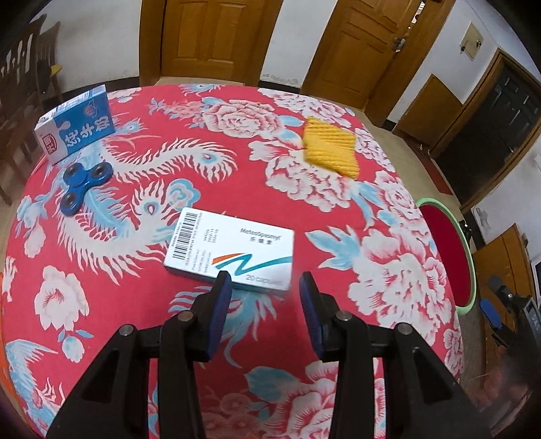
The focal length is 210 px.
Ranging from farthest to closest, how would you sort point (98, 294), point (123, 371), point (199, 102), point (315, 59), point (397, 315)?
1. point (315, 59)
2. point (199, 102)
3. point (397, 315)
4. point (98, 294)
5. point (123, 371)

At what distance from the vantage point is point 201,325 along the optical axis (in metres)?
0.072

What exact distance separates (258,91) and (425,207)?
0.404m

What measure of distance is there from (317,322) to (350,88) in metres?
2.295

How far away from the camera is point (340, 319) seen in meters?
0.073

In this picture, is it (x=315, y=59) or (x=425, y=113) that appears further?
(x=425, y=113)

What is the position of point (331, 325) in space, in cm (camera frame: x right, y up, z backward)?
(2.5, -4.1, -7.4)

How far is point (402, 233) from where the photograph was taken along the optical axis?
224 millimetres

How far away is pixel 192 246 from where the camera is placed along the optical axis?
13.7 centimetres

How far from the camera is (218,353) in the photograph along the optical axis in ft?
0.395

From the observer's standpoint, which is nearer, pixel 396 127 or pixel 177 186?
pixel 177 186

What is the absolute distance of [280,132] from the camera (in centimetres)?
26.6

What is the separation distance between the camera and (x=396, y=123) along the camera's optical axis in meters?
1.756

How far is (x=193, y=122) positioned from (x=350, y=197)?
0.220 meters

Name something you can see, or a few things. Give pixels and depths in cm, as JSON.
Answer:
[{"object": "white medicine box", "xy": [230, 249], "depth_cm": 14.2}, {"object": "desk", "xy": [338, 210], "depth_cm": 21.4}]

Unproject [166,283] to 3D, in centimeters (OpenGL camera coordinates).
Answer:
(-7.5, -4.5, -13.7)

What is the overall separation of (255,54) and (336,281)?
1.650m

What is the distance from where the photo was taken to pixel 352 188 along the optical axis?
24.0 cm
